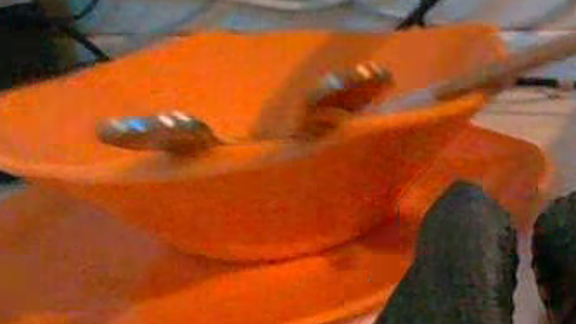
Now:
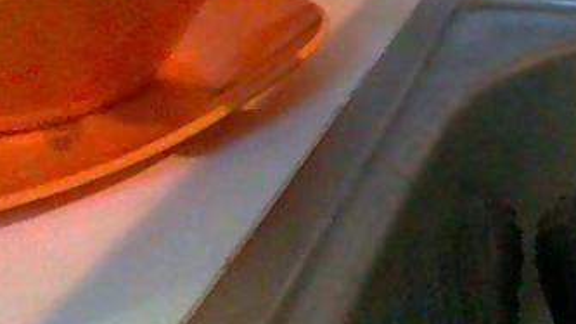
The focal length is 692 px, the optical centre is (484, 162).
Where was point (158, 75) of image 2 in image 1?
[398, 208]
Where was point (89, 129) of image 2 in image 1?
[347, 258]
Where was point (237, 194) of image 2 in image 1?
hidden
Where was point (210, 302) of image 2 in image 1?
out of view
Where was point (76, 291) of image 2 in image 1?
out of view
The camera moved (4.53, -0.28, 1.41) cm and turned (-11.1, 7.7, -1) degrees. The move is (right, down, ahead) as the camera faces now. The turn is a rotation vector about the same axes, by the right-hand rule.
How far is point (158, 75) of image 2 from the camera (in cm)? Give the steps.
Same point in image 1: (398, 208)
Lens distortion: small
Corrected for the turn = (398, 208) rotated by (11.1, -7.7, 1) degrees = (301, 70)
Shift in x = 301 − 158 = 143 px
Pixels from centre = 301 − 484 = -183 px
Depth = (focal length × move right − pixels from centre × move ahead) / shift = (692 × 4.53 − (-183) × 1.41) / 143 = (3134.76 − (-258.03)) / 143 = 3392.79 / 143 = 23.7 cm
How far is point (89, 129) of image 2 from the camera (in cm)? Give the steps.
Same point in image 1: (347, 258)
Lens distortion: small
Corrected for the turn = (347, 258) rotated by (11.1, -7.7, 1) degrees = (248, 121)
Shift in x = 248 − 89 = 159 px
Pixels from centre = 248 − 484 = -236 px
Depth = (focal length × move right − pixels from centre × move ahead) / shift = (692 × 4.53 − (-236) × 1.41) / 159 = (3134.76 − (-332.76)) / 159 = 3467.52 / 159 = 21.8 cm
